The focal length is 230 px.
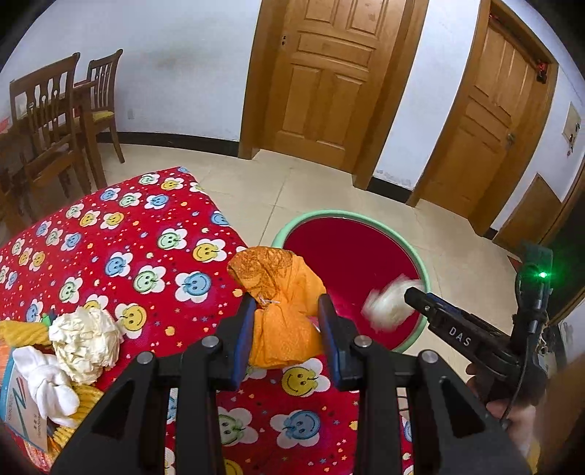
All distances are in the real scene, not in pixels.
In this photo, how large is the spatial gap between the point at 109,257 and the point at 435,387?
297 mm

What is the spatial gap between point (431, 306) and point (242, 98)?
157.7 centimetres

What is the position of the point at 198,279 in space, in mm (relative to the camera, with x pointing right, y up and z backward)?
(-90, -37, -208)

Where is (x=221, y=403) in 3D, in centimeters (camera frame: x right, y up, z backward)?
(-5.2, -12.4, -13.3)

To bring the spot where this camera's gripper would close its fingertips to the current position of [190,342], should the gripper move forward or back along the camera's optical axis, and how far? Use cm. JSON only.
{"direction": "forward", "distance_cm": 3.2}

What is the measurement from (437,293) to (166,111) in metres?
2.245

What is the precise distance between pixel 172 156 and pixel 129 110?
2.398 feet

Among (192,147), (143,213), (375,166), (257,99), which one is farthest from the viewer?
(192,147)

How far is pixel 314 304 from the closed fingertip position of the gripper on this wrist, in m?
0.023

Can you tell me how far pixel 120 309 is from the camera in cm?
16.3

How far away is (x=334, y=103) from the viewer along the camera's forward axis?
4.530ft

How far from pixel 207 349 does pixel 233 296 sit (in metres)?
0.138

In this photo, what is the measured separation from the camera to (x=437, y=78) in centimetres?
89.0

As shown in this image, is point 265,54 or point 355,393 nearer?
point 355,393

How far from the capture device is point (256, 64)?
3.553ft

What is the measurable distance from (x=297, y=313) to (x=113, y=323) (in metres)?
0.155

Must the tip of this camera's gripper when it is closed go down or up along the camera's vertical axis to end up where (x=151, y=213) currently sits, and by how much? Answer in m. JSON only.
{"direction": "up", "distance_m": 0.073}

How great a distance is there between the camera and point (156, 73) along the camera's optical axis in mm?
1134

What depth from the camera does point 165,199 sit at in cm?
28.6

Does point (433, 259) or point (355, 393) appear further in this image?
point (433, 259)

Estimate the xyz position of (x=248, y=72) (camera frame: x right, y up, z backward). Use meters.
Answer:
(-0.270, 1.099, -1.134)

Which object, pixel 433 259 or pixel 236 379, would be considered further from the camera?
pixel 433 259

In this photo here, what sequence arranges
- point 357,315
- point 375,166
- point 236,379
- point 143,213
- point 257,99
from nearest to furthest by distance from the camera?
point 236,379
point 143,213
point 357,315
point 257,99
point 375,166

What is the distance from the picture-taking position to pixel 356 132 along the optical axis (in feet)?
4.904

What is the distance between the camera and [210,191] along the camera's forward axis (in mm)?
1252

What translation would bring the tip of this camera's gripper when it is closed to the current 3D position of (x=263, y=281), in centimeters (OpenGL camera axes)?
(-1.4, 1.5, 1.7)

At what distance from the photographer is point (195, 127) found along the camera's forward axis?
146.5cm
